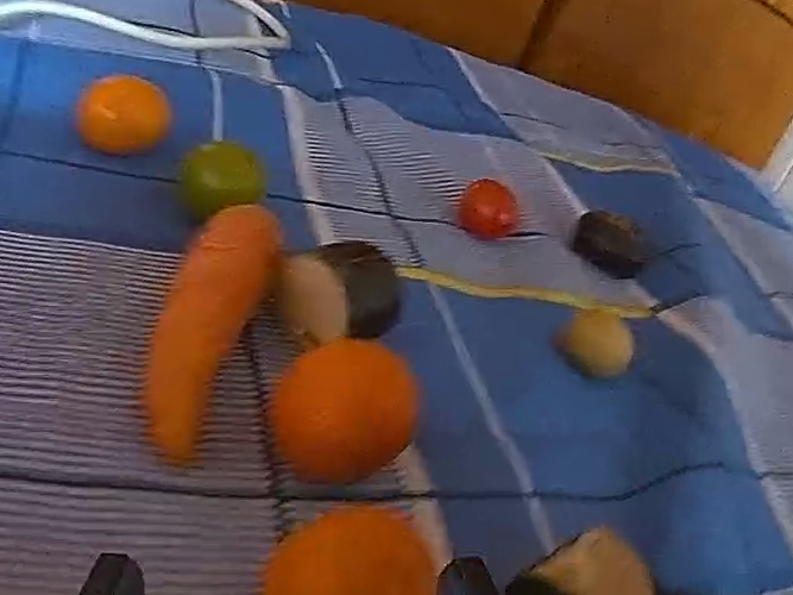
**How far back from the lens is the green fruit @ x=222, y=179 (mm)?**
Around 258 mm.

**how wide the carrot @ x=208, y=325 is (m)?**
roughly 0.024 m

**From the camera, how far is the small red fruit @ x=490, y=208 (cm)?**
32.1 cm.

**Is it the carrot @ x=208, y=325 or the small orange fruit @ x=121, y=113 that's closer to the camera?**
Pretty sure it's the carrot.

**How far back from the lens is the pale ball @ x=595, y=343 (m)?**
It's 0.267 m away.

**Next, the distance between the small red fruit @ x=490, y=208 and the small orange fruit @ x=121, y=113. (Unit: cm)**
About 16.9 cm apart.

